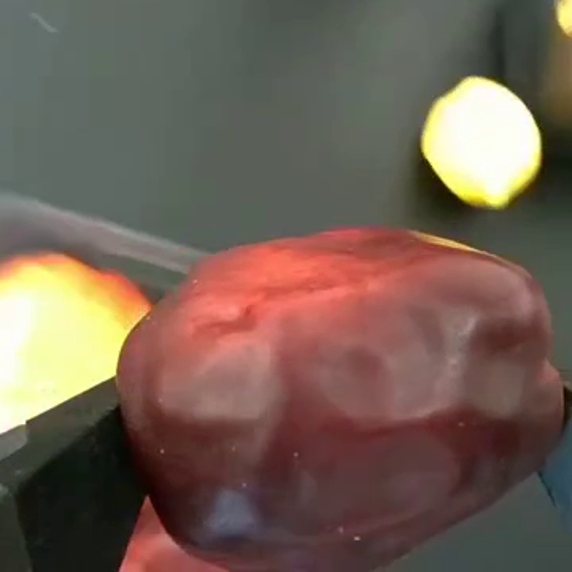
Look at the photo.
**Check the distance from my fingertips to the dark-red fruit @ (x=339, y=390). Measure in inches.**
1.8 in.

